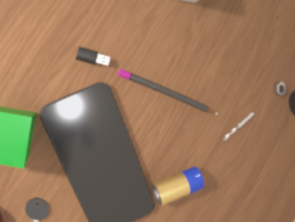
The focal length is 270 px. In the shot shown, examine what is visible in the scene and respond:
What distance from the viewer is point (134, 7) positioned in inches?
10.28

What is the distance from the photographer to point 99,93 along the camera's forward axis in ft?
0.815

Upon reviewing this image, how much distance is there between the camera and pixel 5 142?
19.2cm

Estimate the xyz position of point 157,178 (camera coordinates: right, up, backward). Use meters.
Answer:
(0.012, -0.072, -0.284)

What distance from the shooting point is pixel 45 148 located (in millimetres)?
244

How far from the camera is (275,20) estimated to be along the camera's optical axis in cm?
32.2

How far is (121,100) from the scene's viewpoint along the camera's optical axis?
0.866ft

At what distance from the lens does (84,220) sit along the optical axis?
263 mm

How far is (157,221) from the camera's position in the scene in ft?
0.951

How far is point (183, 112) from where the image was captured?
28.7cm
